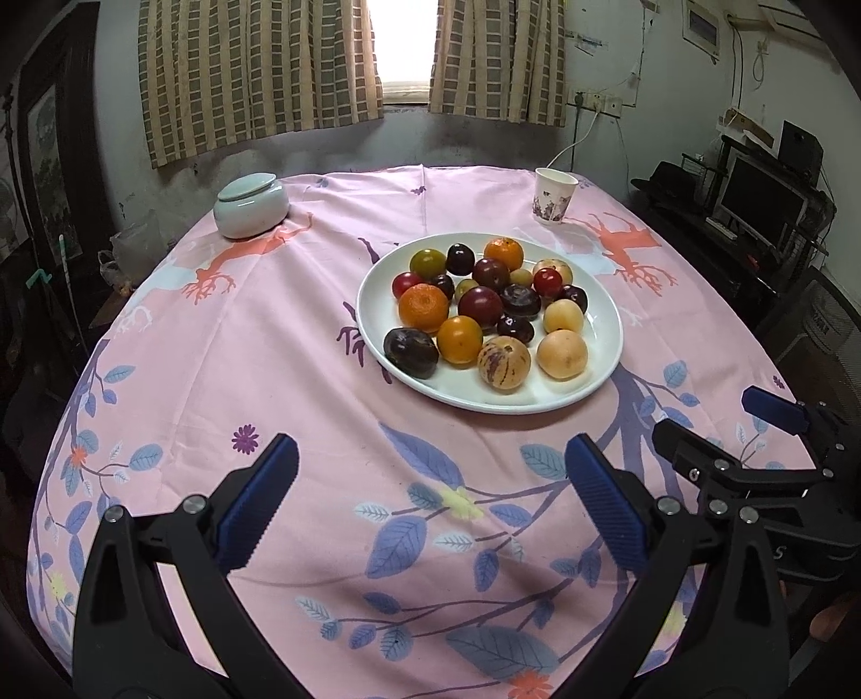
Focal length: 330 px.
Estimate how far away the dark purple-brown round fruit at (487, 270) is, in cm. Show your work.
Real size ≈ 4.0 cm
Edge pixels: (474, 265), (509, 281)
Size in pixels = √((509 − 474)² + (281 − 265)²) = 38 px
Depth = focal length × real size / size in pixels = 330 × 4.0 / 38 = 34.7 cm
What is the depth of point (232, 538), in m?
0.061
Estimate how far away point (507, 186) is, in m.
0.605
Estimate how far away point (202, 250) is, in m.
0.445
